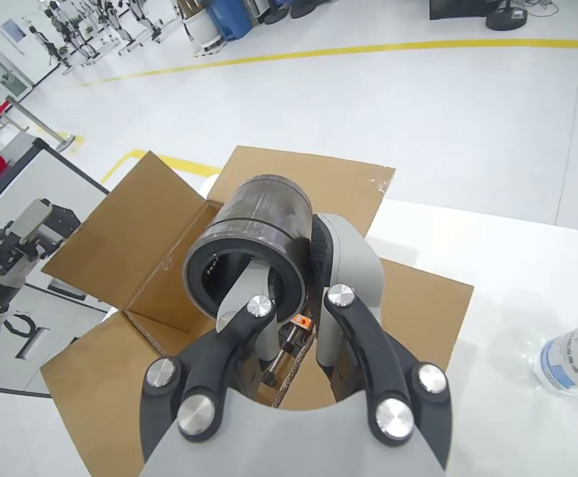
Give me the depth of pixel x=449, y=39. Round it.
6 ft
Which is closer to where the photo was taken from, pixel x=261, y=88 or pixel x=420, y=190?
pixel x=420, y=190
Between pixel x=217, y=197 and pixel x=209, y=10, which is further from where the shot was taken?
pixel x=209, y=10
